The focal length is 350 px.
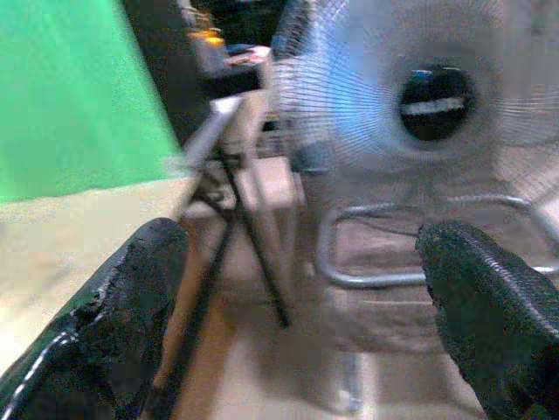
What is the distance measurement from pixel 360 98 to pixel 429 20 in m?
0.111

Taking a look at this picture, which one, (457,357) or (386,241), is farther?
(386,241)

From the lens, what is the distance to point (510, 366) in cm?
6.4

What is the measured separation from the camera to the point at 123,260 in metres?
0.072

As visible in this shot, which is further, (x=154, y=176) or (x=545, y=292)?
(x=154, y=176)

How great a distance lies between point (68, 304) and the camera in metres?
0.064

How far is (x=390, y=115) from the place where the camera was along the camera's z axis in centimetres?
44.8

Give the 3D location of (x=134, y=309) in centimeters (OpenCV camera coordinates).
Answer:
(-2.9, 2.0, 7.0)

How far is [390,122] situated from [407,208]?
16.9 centimetres

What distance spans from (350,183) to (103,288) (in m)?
0.508

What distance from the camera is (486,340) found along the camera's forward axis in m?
0.071

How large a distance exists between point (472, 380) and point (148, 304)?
0.072m

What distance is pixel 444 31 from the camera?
39.3 centimetres

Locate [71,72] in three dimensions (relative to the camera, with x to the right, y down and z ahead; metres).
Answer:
(-0.221, -0.141, 0.373)

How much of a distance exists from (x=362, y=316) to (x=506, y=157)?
0.291 m

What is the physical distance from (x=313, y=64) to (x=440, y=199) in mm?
270

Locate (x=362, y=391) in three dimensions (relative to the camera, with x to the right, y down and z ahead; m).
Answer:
(0.193, 0.437, 0.833)

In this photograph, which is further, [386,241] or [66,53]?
[386,241]

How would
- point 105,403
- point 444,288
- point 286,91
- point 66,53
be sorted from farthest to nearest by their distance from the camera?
point 286,91
point 66,53
point 444,288
point 105,403

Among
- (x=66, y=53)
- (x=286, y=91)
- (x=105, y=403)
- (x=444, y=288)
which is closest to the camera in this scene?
(x=105, y=403)

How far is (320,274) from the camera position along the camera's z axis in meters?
0.590

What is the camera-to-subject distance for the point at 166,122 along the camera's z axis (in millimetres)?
407

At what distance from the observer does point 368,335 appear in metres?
0.530
